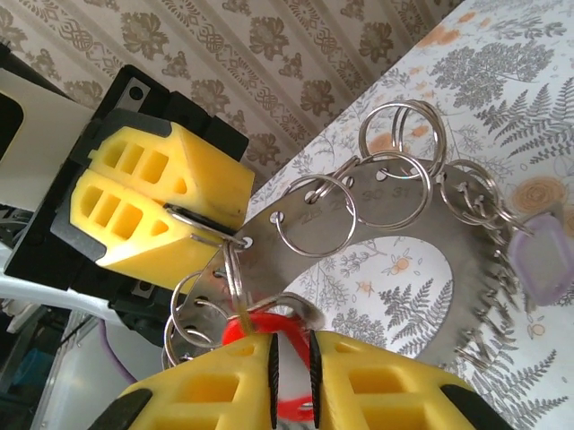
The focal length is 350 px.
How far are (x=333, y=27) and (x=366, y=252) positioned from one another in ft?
1.376

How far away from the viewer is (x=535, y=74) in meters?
0.370

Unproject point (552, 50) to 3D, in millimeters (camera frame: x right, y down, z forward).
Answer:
(284, -177, 374)

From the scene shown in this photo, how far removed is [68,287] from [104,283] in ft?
0.046

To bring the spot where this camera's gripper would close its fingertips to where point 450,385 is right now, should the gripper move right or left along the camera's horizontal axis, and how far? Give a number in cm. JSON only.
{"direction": "right", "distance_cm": 2.8}

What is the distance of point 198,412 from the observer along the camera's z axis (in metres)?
0.059

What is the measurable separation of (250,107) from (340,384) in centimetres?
61.9

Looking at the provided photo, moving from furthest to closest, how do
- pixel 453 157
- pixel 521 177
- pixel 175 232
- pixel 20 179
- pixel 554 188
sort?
pixel 453 157 > pixel 521 177 > pixel 554 188 > pixel 20 179 > pixel 175 232

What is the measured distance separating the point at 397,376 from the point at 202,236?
5.9 cm

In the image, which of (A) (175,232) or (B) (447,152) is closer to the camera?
(A) (175,232)

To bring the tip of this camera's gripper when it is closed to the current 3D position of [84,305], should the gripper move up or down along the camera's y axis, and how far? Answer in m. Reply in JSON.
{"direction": "down", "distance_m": 0.062}

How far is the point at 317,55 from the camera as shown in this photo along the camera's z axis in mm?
616

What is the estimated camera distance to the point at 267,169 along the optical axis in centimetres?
71.0

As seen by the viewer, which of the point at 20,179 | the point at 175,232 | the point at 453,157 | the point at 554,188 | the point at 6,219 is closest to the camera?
the point at 175,232

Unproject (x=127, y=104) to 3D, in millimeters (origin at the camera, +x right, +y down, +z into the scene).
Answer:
(-73, -50, 158)

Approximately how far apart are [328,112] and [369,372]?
2.134 ft

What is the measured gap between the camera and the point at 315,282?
0.414 m

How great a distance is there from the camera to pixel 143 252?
0.100 metres

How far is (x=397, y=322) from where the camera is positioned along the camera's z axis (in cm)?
31.7

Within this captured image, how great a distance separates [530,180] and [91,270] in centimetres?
34.5

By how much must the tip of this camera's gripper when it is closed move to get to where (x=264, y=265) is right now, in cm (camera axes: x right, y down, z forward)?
(-0.9, -2.1, 1.1)

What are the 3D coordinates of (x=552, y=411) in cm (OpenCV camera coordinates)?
(16.3, 12.3, 21.6)

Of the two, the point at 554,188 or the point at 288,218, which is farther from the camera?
the point at 554,188

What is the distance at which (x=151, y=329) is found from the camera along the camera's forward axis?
358 mm

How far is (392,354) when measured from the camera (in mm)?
75

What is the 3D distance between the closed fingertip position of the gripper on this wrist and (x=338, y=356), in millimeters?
21
